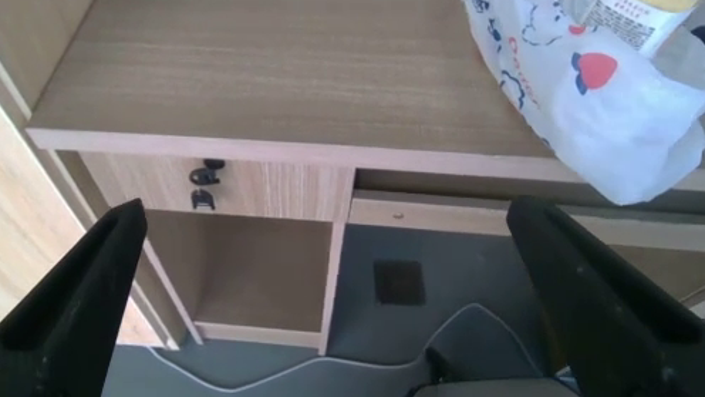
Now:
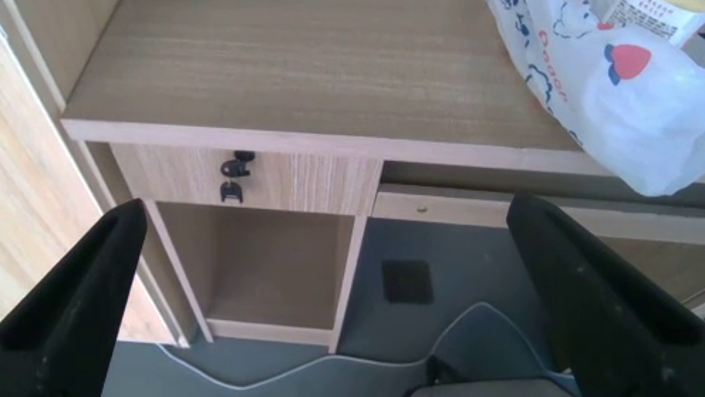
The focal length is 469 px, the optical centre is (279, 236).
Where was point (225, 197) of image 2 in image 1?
[196, 204]
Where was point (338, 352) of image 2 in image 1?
[328, 354]
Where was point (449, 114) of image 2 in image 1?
[421, 120]
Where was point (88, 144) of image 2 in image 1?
[58, 153]
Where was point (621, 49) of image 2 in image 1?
[588, 57]
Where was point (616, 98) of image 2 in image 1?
[583, 108]
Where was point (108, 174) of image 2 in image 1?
[81, 182]
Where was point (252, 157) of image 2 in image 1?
[221, 165]
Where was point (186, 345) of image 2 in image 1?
[176, 347]
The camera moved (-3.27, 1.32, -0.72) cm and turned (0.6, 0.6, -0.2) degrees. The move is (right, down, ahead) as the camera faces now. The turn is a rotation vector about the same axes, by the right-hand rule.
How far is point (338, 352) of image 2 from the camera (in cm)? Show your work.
Same point in image 1: (328, 354)
Lens distortion: small
Without the rotation = (328, 354) rotated by (-0.6, -0.6, 0.2) degrees = (323, 359)
Shift in x = 323 - 338 = -15 px
Pixels from centre = 323 - 279 = 44 px
Depth = (focal length · move right - pixels from centre · move ahead) / shift = (469 · (-3.27) - 44 · (-0.72)) / (-15) = (-1533.63 - (-31.68)) / (-15) = -1501.95 / (-15) = 100.1 cm
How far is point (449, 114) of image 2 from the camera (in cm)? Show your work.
Same point in image 1: (421, 120)
Lens distortion: small
Without the rotation = (421, 120) rotated by (-0.6, -0.6, 0.2) degrees = (416, 126)
Shift in x = 416 - 449 = -33 px
Pixels from centre = 416 - 279 = 137 px
Depth = (focal length · move right - pixels from centre · move ahead) / shift = (469 · (-3.27) - 137 · (-0.72)) / (-33) = (-1533.63 - (-98.64)) / (-33) = -1434.99 / (-33) = 43.5 cm
